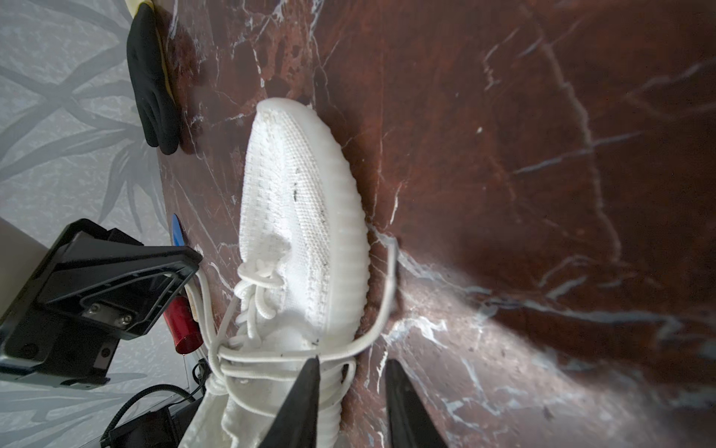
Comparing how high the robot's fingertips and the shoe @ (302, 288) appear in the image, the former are lower.
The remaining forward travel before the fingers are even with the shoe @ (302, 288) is 4.7 cm.
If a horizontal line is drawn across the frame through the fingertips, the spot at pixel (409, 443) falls below it.
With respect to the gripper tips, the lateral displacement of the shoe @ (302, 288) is 2.4 cm to the left.
